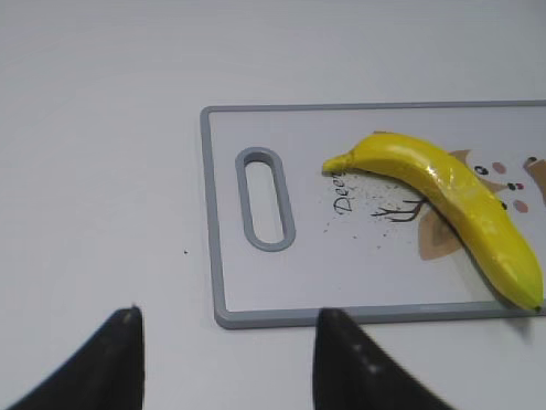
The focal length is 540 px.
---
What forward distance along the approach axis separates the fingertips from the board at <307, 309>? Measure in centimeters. approximately 22.7 centimeters
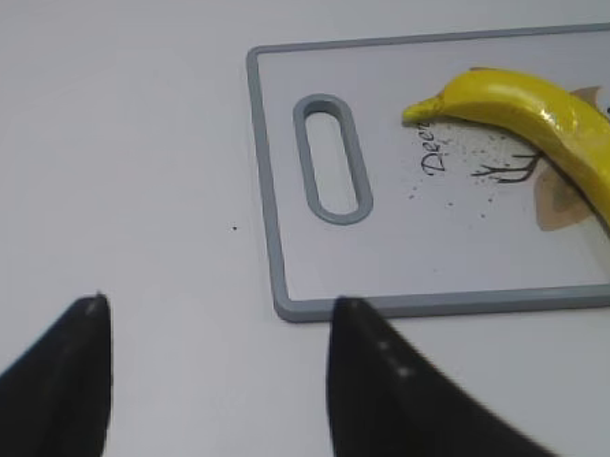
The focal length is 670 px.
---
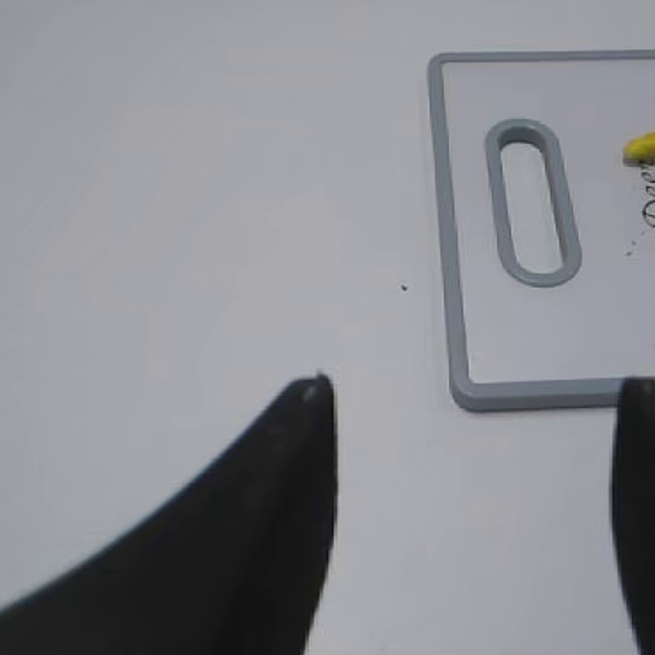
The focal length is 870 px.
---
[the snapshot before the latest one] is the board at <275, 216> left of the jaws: no
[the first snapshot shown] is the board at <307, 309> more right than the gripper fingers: yes
